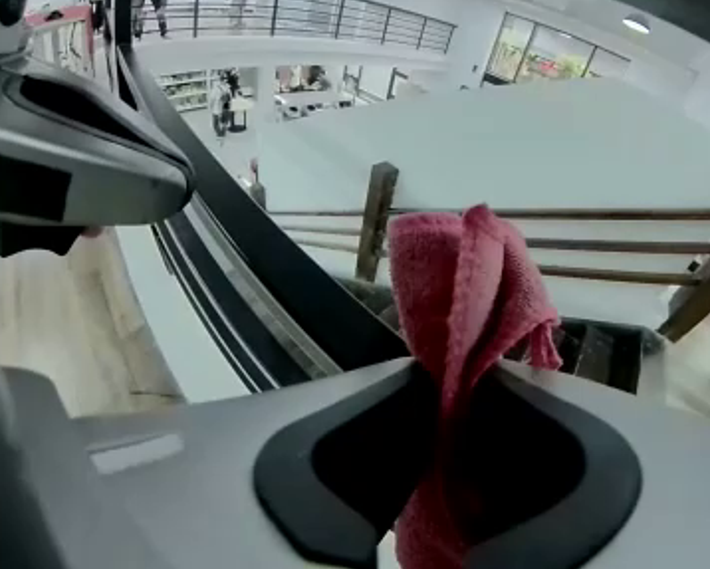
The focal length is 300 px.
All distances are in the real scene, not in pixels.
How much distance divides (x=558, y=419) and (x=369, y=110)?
6.658 ft

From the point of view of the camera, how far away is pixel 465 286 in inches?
3.70

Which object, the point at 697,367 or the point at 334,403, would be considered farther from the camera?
the point at 697,367

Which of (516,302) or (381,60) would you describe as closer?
(516,302)

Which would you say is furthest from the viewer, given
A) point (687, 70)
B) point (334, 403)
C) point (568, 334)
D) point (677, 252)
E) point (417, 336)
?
point (687, 70)

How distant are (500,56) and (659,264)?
22.110 ft

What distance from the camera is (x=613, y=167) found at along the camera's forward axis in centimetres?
82.9

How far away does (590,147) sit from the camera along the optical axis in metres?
0.87

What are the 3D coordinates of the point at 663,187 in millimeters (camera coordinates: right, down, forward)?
(1178, -331, 703)

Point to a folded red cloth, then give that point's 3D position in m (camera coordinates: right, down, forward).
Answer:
(459, 314), at (0.033, 0.011, 0.095)

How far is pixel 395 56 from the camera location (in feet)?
15.98

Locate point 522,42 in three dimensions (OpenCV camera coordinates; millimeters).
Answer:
(3302, -5228, 4346)

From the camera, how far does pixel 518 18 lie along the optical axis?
4108 mm

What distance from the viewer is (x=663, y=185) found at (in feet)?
2.30

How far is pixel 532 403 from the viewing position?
0.07 metres

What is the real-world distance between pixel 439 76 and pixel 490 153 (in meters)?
6.73

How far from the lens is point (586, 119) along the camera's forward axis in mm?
830

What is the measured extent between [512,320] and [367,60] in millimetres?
6132
